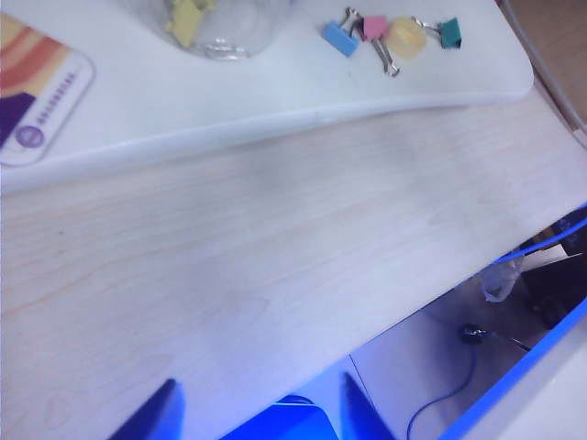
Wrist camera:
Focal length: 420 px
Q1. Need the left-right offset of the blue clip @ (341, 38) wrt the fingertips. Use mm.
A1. Right 36 mm

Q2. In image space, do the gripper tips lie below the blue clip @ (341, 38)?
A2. Yes

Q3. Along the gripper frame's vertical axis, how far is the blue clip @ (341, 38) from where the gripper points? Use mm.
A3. Up 49 mm

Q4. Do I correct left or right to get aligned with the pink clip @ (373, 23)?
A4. Right

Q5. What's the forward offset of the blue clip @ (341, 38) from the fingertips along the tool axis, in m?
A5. 0.260 m

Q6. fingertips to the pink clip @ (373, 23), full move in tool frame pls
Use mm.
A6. Right 62 mm, up 57 mm, forward 289 mm

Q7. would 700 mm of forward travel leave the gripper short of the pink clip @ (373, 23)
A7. No

